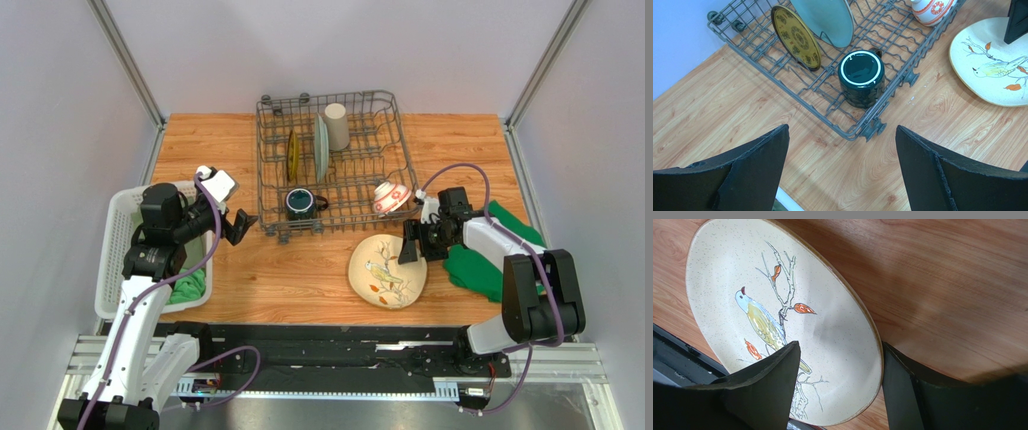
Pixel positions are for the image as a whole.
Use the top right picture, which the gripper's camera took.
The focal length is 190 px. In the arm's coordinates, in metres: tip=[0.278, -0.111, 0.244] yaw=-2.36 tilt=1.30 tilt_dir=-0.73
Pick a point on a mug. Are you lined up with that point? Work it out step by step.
Mug: pixel (861, 77)
Spot straight below the gripper: (867, 166)
Gap right in the picture ≈ 0.003 m
Gap up in the picture ≈ 0.139 m
Picture right, in the arm's axes = (cos(yaw), sin(yaw)) = (cos(-2.36), sin(-2.36)) = (-0.710, -0.704)
Picture up, in the arm's axes = (-sin(yaw), cos(yaw)) = (0.704, -0.710)
Move = gap right · picture right + gap up · picture up = 0.003 · (-0.710, -0.704) + 0.139 · (0.704, -0.710) = (0.096, -0.101) m
Goal = tip + move = (0.278, -0.111) + (0.096, -0.101) = (0.374, -0.212) m
Length of the move = √(0.096² + (-0.101)²) = 0.139 m
Lined up (within 0.02 m)? 0.139 ≥ 0.02, so no
